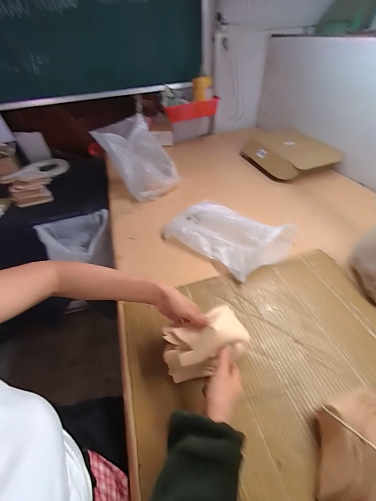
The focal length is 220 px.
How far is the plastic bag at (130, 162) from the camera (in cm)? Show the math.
Opposite edges: (115, 123), (163, 195)
True span ≈ 34.9 cm
Span in the image = √((163 − 115)² + (195 − 123)²) = 87 px
Depth = focal length × true span / span in the image = 220 × 34.9 / 87 = 88.3 cm
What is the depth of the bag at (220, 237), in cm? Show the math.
Opposite edges: (166, 224), (283, 259)
True span ≈ 38.8 cm
Span in the image = √((283 − 166)² + (259 − 224)²) = 122 px
Depth = focal length × true span / span in the image = 220 × 38.8 / 122 = 70.0 cm
